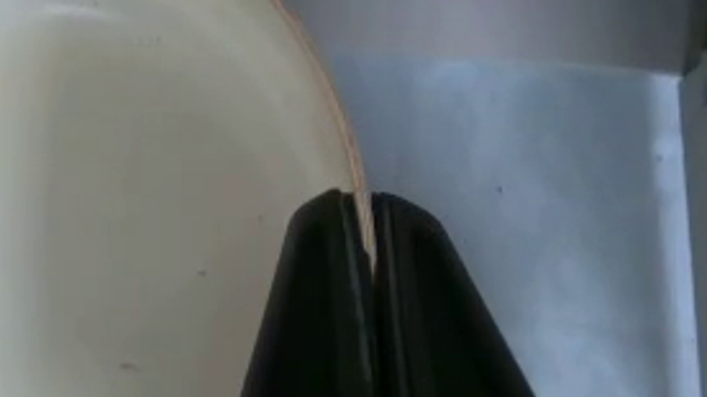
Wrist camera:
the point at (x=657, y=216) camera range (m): 0.861
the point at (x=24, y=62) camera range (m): 0.169
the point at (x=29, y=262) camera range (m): 0.168
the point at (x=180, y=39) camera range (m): 0.162
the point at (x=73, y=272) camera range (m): 0.168
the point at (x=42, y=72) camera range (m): 0.169
